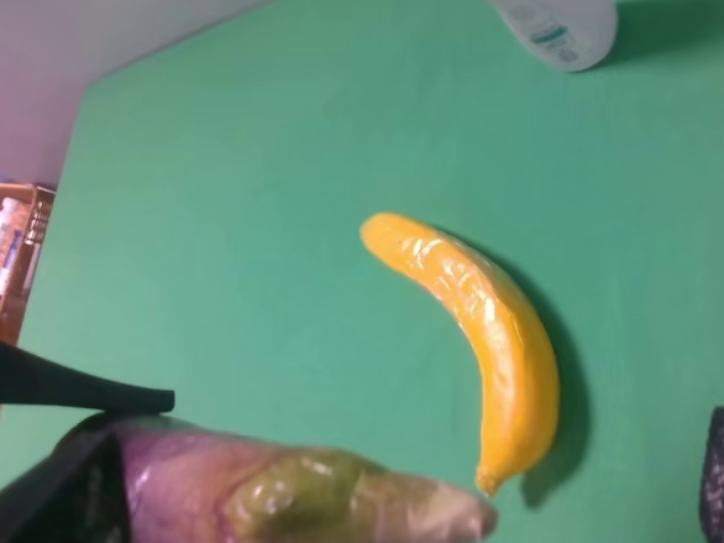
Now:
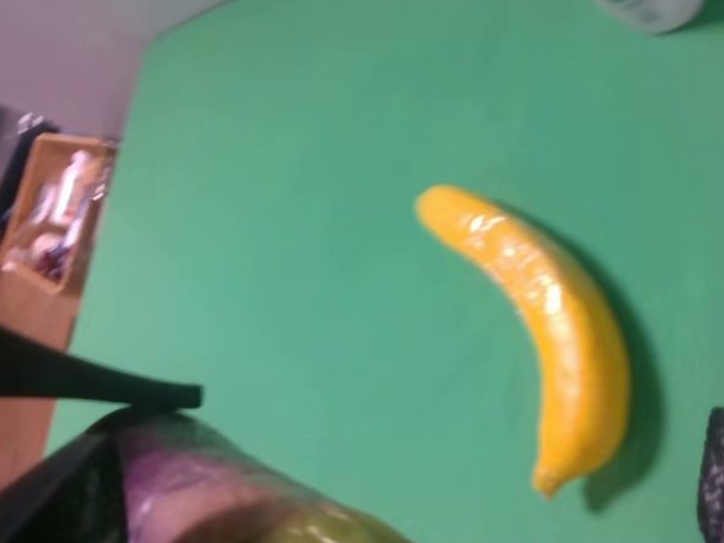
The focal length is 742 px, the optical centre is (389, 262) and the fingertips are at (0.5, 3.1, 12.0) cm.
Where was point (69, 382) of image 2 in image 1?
[56, 389]
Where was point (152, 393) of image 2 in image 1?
[134, 396]
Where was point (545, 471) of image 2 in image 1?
[487, 471]
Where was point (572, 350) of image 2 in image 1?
[508, 357]
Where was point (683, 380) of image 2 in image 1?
[606, 382]
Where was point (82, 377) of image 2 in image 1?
[69, 383]
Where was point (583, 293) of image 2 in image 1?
[515, 306]
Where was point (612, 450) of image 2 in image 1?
[545, 448]
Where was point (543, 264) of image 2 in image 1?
[478, 280]
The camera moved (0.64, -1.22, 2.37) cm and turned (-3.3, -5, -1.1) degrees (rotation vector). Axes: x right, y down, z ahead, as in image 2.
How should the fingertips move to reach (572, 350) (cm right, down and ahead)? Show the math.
Same point in image 1: (508, 357)
Lens distortion: small
Corrected for the turn = (508, 357) rotated by (3.3, 5, 1.1) degrees = (573, 318)
Shift in y = 318 - 350 = -32 px
Pixels from centre = 318 - 262 = 56 px
Depth = (focal length · move down - pixels from centre · move ahead) / shift = (742 · (-1.22) - 56 · 2.37) / (-32) = (-905.24 - 132.72) / (-32) = -1037.96 / (-32) = 32.4 cm
Right of the camera = (x - centre x) · depth / focal length = (572 - 389) · 32.4 / 742 = 8.0 cm
Down from the camera = (y - centre y) · depth / focal length = (350 - 262) · 32.4 / 742 = 3.8 cm
From the fingertips = (right, down, depth) - fingertips = (8.0, 3.8, 32.4) - (0.5, 3.1, 12.0) = (7.5, 0.7, 20.4) cm
Between the fingers? no
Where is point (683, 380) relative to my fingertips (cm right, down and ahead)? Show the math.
Same point in image 1: (606, 382)
Lens distortion: small
Corrected for the turn = (606, 382) rotated by (3.3, 5, 1.1) degrees = (674, 346)
Shift in y = 346 - 380 = -34 px
Pixels from centre = 346 - 262 = 84 px
Depth = (focal length · move down - pixels from centre · move ahead) / shift = (742 · (-1.22) - 84 · 2.37) / (-34) = (-905.24 - 199.08) / (-34) = -1104.32 / (-34) = 32.5 cm
Right of the camera = (x - centre x) · depth / focal length = (683 - 389) · 32.5 / 742 = 12.9 cm
Down from the camera = (y - centre y) · depth / focal length = (380 - 262) · 32.5 / 742 = 5.2 cm
From the fingertips = (right, down, depth) - fingertips = (12.9, 5.2, 32.5) - (0.5, 3.1, 12.0) = (12.4, 2.1, 20.5) cm
Between the fingers? no
